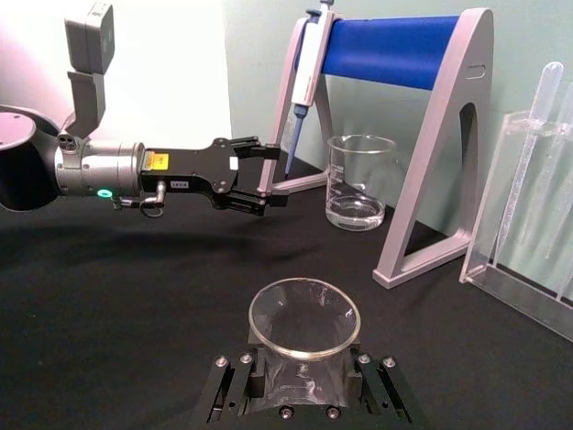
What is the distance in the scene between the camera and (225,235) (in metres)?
0.50

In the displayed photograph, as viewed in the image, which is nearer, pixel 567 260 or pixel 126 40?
pixel 567 260

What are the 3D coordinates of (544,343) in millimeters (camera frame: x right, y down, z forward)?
(236, 118, 327)

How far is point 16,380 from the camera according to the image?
0.29m

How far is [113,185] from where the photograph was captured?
0.35 metres

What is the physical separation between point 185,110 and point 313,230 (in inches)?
26.28

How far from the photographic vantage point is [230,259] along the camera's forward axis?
1.470ft

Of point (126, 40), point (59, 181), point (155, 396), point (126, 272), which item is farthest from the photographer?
point (126, 40)

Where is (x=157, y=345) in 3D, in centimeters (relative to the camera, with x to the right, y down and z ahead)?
(-11.7, 11.8, 32.5)

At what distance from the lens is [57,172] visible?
335mm

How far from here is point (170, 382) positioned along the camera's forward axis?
290 mm

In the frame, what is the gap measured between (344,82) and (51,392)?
570 mm

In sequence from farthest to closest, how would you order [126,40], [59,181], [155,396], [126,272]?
[126,40] > [126,272] > [59,181] > [155,396]

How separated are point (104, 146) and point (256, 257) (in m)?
0.21

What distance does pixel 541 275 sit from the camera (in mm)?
402

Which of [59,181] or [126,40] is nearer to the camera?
[59,181]

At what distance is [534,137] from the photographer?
1.070 feet

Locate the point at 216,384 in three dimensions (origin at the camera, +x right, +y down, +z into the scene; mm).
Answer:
(-24, 59, 124)

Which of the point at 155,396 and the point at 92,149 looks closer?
the point at 155,396

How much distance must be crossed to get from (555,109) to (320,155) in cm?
45.4

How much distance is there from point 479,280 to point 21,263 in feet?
1.78

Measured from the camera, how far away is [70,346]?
322mm

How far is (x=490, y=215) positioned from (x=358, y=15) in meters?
0.37
